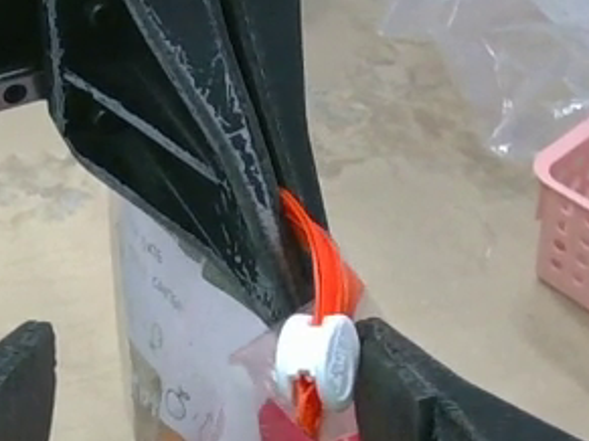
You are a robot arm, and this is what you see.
(1) So how far is the spot at 537,395 from the spot at 470,276? Use cm. No need to be exact.
Solution: 9
(2) How far away does the spot at 17,134 sit from the point where this was shot? Use cm. No need to be exact.
Solution: 65
(3) Looking from the camera, how much further away is the spot at 470,276 than the spot at 245,286? Use cm. No need to be exact.
Solution: 33
(4) Between the spot at 430,118 and the spot at 150,5, which is further from where the shot was taken?
Solution: spot at 430,118
